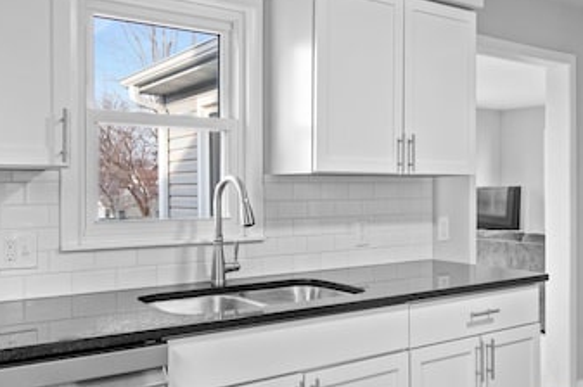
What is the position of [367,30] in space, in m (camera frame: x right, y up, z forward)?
(0.32, 0.68, 2.76)

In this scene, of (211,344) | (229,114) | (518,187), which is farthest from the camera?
(518,187)

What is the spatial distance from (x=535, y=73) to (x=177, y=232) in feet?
16.0

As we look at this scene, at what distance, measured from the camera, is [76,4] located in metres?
2.42

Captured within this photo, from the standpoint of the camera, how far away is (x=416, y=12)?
2920 millimetres

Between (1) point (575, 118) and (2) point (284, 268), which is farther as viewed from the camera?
(1) point (575, 118)

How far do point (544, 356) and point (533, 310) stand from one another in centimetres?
201

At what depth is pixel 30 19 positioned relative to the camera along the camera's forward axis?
1.96m

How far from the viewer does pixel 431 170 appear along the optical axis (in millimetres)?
2993

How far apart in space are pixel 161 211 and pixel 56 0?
0.95 m

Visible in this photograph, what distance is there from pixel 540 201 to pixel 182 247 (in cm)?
835

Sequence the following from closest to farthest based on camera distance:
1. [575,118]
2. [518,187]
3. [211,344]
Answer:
1. [211,344]
2. [575,118]
3. [518,187]

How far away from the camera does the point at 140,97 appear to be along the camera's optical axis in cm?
263

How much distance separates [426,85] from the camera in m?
2.95

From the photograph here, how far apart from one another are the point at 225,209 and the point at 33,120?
39.9 inches

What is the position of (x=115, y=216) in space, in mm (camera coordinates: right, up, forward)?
(-687, -92, 2508)

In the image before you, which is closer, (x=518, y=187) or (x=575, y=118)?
(x=575, y=118)

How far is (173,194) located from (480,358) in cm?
144

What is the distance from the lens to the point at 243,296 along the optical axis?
102 inches

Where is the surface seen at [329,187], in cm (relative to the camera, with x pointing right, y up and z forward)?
(18, 3, 308)

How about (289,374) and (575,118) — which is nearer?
(289,374)

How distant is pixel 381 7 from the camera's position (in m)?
2.80

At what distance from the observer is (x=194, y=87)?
2766mm
